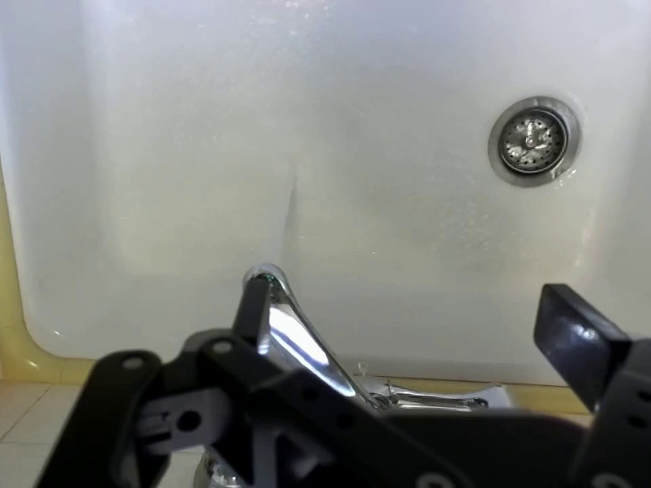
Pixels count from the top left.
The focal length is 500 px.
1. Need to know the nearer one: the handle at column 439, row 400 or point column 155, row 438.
Should be point column 155, row 438.
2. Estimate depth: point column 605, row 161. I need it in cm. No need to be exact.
That's 63 cm.
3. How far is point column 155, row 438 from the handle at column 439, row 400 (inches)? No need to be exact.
~13 in
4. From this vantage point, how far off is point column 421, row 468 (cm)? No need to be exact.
Its depth is about 7 cm.
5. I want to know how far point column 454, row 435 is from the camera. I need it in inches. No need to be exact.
It's 4 in away.
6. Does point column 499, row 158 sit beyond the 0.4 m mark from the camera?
Yep
